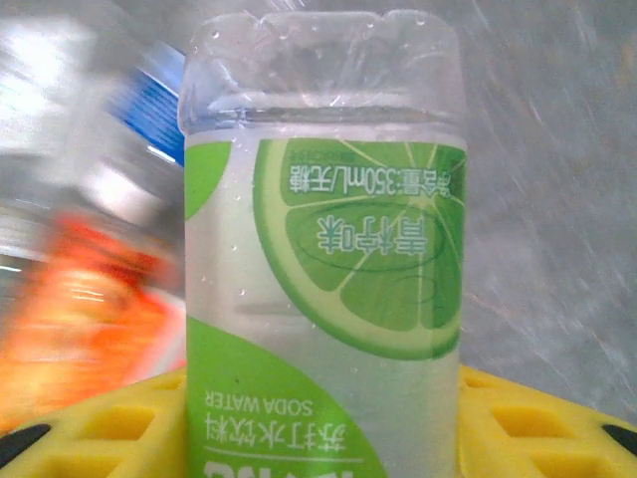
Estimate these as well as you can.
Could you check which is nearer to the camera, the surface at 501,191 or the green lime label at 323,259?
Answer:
the green lime label at 323,259
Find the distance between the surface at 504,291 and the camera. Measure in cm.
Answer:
19.2 cm
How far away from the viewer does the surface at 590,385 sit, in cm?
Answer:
17.4 cm
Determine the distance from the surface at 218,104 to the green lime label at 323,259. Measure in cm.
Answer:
3.2 cm
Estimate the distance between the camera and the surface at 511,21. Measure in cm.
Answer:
23.2 cm
